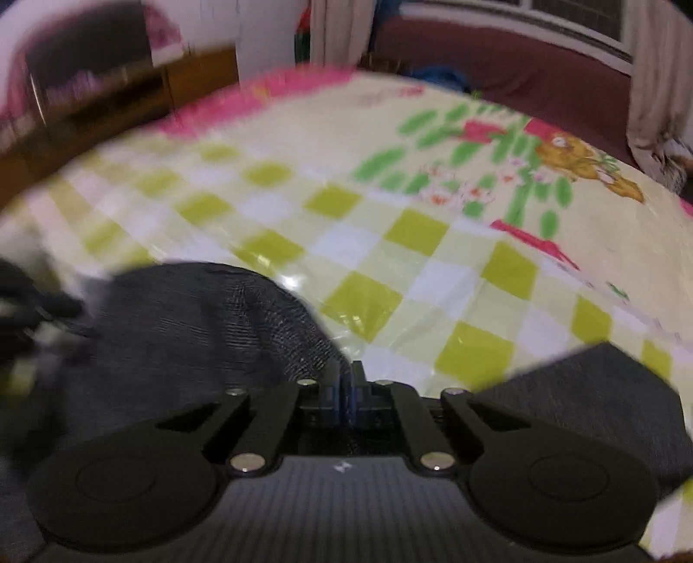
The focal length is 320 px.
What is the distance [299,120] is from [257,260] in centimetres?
41.0

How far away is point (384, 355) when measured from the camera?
0.246 m

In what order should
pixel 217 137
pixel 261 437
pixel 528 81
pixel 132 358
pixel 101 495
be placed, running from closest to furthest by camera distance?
pixel 101 495 → pixel 261 437 → pixel 132 358 → pixel 217 137 → pixel 528 81

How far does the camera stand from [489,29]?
3.949 feet

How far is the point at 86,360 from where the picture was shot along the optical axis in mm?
208

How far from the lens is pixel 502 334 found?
25.1 centimetres

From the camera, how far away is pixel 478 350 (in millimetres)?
243

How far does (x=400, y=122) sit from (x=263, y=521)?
669 millimetres

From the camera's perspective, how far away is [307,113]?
2.032 feet

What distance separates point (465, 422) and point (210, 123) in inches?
30.63

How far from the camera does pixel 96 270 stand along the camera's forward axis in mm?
307

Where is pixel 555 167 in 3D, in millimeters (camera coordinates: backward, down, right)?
(-475, -225, 400)

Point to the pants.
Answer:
(195, 328)

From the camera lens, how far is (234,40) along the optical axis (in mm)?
1440

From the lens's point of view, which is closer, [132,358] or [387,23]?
[132,358]

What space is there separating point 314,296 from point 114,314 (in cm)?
18.5

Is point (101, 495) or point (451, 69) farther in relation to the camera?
point (451, 69)

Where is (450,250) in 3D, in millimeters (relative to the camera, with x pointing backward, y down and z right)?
(-320, -39, 113)
